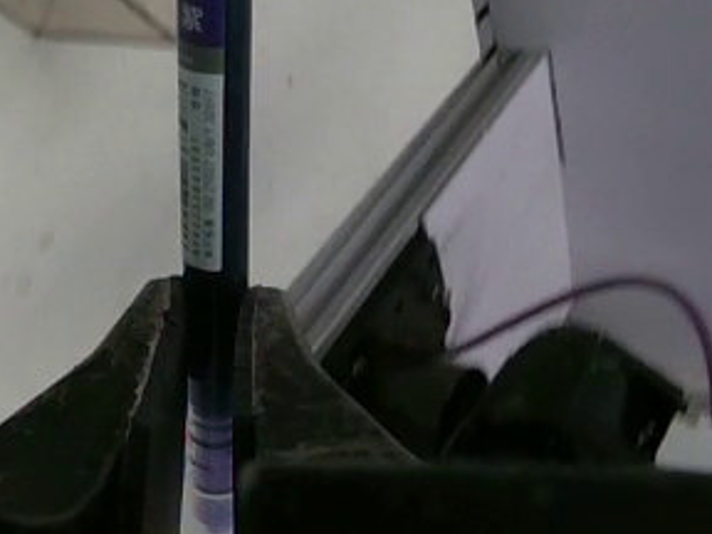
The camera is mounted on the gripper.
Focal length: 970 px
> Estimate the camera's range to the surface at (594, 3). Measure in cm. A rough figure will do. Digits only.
62
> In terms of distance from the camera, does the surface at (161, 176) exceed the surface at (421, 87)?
No.
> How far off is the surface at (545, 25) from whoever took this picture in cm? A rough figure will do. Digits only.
65
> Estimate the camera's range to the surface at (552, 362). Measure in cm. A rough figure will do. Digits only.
44
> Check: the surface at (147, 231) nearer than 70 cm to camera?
Yes.
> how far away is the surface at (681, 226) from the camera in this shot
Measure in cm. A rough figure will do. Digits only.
71
